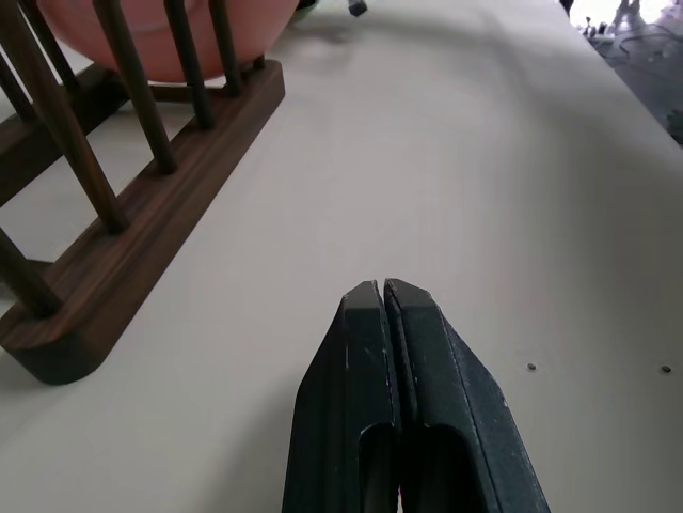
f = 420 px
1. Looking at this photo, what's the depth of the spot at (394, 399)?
approx. 2.5 inches
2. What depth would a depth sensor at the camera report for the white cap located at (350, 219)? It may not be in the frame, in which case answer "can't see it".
can't see it
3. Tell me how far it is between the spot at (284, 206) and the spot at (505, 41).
approx. 9.7 inches
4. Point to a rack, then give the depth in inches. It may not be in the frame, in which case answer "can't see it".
(140, 214), 6.2 inches
